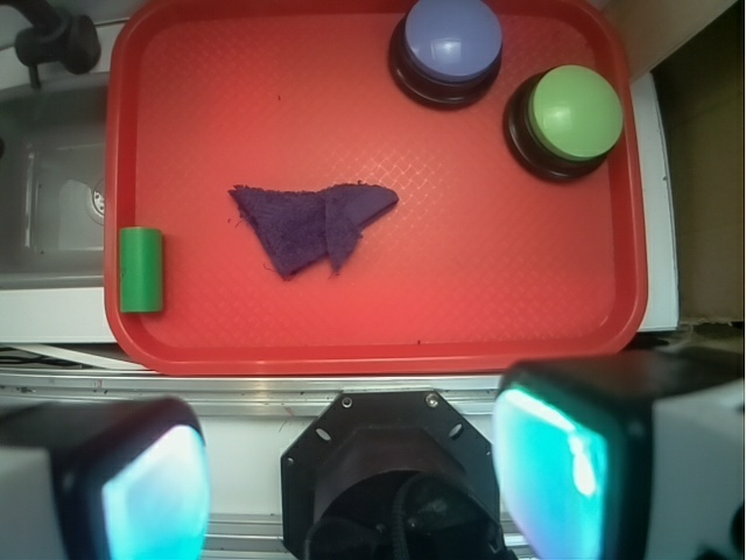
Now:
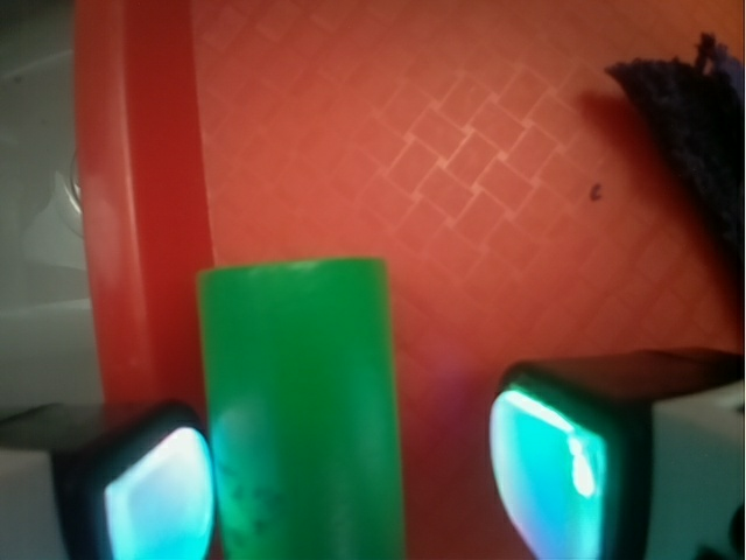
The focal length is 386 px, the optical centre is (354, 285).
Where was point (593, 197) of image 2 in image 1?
[227, 221]
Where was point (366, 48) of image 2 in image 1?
[177, 179]
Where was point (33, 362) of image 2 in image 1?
[68, 267]
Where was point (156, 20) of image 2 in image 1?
[125, 169]
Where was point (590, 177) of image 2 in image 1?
[227, 216]
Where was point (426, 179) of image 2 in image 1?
[187, 213]
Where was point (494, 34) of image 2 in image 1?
[209, 178]
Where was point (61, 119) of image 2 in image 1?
[90, 173]
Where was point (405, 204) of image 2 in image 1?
[181, 219]
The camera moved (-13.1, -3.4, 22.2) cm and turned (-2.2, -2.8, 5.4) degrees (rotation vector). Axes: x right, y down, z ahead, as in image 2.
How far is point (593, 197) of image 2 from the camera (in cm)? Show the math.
Match in image 1: (227, 221)
Lens distortion: too large to triangulate
Depth ≈ 7.0 cm
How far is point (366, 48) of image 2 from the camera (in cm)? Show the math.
Match in image 1: (177, 179)
Lens distortion: small
Corrected for the turn = (177, 179) rotated by (2.2, 2.8, -5.4) degrees = (188, 182)
Disparity in x = 188 - 366 = -178 px
Pixels from centre = 188 - 354 = -166 px
Depth = (focal length * move right - pixels from centre * move ahead) / disparity = (386 * (-13.1) - (-166) * 22.2) / (-178) = (-5056.6 - (-3685.2)) / (-178) = -1371.4 / (-178) = 7.7 cm
